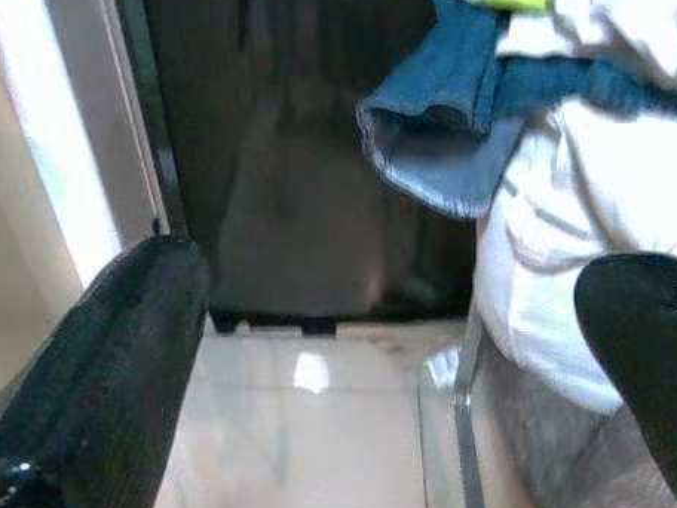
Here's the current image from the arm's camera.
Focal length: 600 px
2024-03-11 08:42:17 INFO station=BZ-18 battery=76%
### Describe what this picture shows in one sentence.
Between two black gripper fingers, a glossy dark panel stands on a shiny pale tiled floor, with a pile of white and blue cloth hanging at the right.

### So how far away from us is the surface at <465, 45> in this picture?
423mm.

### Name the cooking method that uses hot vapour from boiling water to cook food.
Steaming

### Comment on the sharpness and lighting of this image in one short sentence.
The image is soft and a bit blurry, with blown-out bright areas at the left and on the white cloth.

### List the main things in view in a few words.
Black gripper fingers, dark glossy panel, blue and white cloth, pale tiled floor

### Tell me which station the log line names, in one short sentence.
The log line names station BZ-18.

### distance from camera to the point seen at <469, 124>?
442mm.

